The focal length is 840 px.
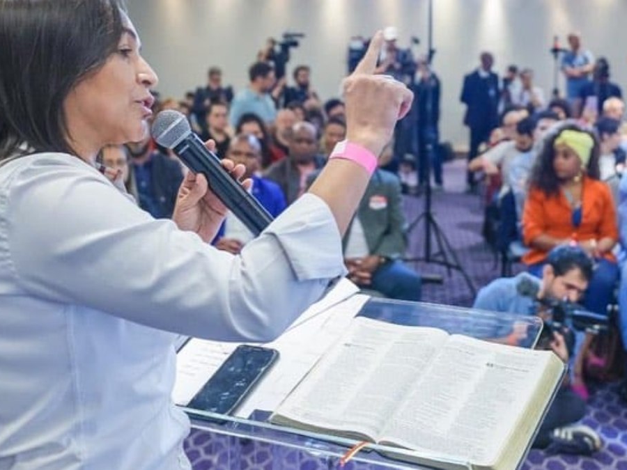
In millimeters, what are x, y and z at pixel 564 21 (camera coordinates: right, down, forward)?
(3317, -2824, 11006)

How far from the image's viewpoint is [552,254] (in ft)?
10.7

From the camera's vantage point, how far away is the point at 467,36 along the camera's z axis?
11314 millimetres

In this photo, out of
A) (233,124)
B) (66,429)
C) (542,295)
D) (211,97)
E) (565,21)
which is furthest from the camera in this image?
(565,21)

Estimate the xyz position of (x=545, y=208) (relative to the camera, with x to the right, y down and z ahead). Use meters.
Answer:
(1.05, -0.12, 3.76)

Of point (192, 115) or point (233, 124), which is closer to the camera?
point (233, 124)

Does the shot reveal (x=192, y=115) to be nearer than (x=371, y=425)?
No

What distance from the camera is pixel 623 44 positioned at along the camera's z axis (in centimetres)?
1089

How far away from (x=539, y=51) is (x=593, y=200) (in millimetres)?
7949

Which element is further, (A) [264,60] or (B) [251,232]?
(A) [264,60]

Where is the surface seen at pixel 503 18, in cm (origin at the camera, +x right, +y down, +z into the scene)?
(255, -291, 1120)

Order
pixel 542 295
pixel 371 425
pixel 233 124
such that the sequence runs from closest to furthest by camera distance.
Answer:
pixel 371 425 < pixel 542 295 < pixel 233 124

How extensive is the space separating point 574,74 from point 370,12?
3330mm

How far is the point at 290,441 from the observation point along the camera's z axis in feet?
3.25

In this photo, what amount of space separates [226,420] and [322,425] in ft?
0.41

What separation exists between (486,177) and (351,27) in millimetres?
6477

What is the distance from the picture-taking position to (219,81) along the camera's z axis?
369 inches

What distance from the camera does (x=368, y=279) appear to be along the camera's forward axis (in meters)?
3.64

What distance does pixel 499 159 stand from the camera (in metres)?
5.28

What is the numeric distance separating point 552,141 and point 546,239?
459 mm

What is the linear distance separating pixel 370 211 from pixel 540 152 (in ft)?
2.73

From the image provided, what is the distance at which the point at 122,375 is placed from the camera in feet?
2.65

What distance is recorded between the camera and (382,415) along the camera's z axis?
99 centimetres
